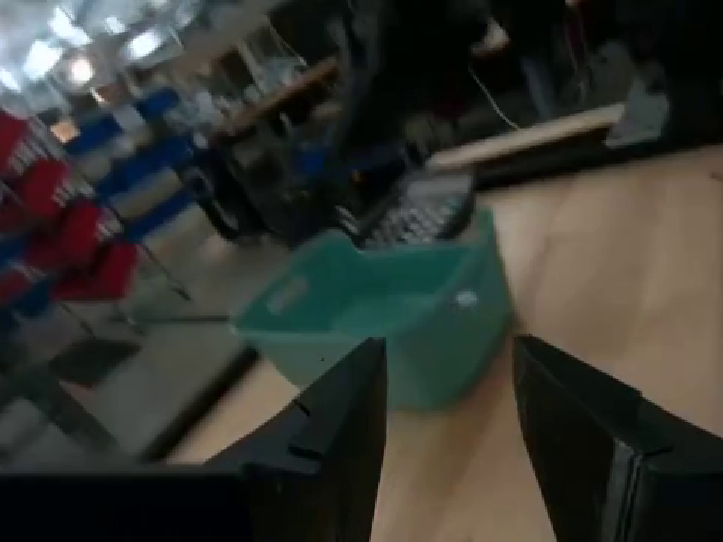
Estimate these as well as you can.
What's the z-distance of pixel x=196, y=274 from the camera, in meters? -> 4.26
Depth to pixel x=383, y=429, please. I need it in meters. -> 0.09
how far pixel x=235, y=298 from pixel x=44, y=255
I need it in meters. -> 1.36
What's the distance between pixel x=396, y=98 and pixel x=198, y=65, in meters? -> 4.70
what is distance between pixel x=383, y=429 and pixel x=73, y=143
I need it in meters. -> 4.26
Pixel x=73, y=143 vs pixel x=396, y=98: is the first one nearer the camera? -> no
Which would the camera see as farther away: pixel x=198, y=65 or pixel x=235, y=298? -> pixel x=198, y=65
